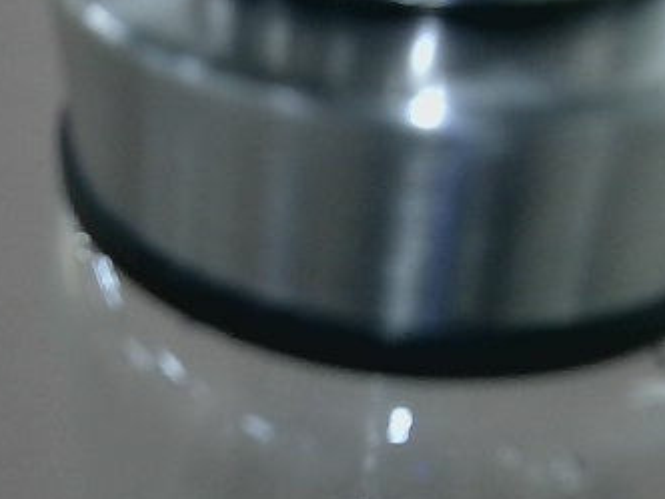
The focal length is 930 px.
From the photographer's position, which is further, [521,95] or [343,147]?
[521,95]

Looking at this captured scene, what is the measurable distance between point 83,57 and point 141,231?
5.42 inches

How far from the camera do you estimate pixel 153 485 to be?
8.78 inches

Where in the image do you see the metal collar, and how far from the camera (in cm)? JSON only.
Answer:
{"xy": [419, 203], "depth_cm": 26.5}

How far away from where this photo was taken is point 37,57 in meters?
0.387

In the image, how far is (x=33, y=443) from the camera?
0.755 ft

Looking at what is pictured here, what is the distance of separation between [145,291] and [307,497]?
8.8 cm

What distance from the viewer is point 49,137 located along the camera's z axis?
1.116 feet

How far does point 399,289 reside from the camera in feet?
0.881

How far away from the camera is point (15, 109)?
1.160 feet

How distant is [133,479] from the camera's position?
0.734 ft

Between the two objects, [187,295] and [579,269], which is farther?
[579,269]

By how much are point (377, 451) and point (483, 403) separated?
3.4 centimetres

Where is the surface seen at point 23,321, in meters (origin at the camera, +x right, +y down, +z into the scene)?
(-0.090, 0.021, 0.264)

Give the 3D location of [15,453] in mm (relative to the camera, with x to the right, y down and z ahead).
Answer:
(-80, 52, 228)

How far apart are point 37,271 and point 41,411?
5.8cm

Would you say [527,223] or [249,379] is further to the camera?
[527,223]

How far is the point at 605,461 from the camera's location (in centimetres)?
23.9
